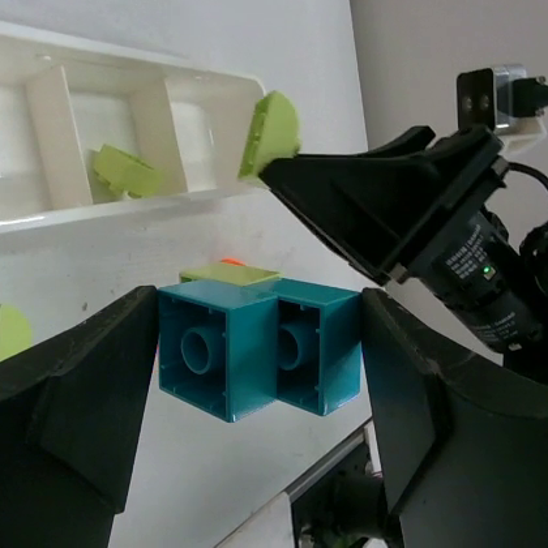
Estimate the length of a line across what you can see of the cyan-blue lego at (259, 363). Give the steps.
Physical span ≈ 3.5 cm
Edge pixels: (258, 284), (261, 408)
Span in pixels = √((261 − 258)² + (408 − 284)²) = 124 px
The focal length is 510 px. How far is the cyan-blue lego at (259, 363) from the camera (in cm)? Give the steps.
Distance = focal length × physical span ÷ span in pixels = 510 × 3.5 ÷ 124 = 14.4 cm
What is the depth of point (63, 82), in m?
0.29
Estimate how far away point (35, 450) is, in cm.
7.3
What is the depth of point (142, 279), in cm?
37.6
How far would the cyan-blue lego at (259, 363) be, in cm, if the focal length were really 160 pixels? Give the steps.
Distance = focal length × physical span ÷ span in pixels = 160 × 3.5 ÷ 124 = 4.5 cm
